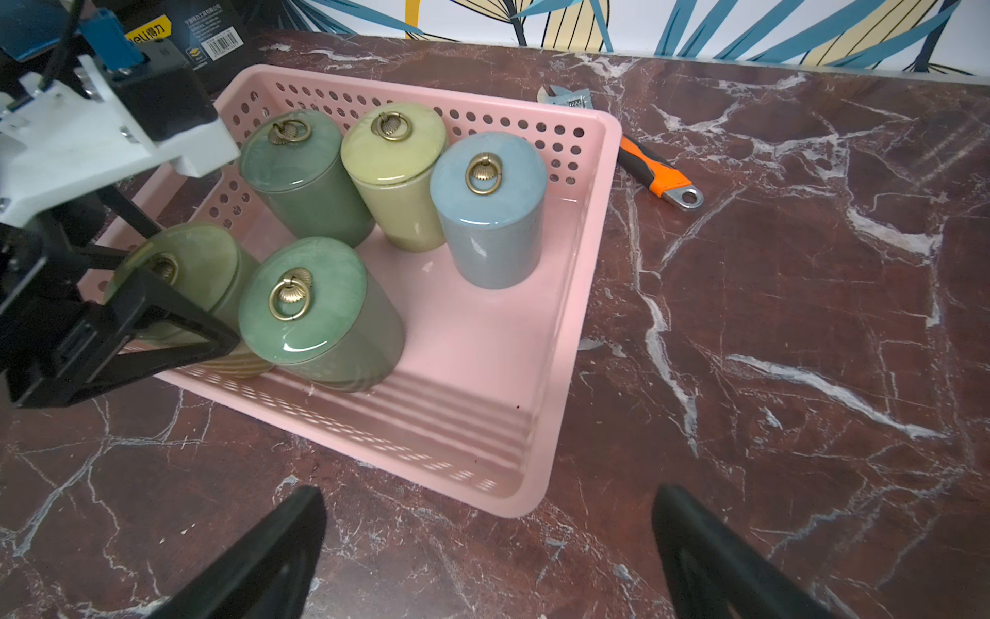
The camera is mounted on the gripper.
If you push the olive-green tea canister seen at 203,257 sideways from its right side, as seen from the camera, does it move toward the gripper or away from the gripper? Away from the gripper.
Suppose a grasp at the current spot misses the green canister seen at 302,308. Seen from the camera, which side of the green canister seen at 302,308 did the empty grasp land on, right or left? Right.
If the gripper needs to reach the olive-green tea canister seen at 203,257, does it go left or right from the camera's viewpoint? Left.
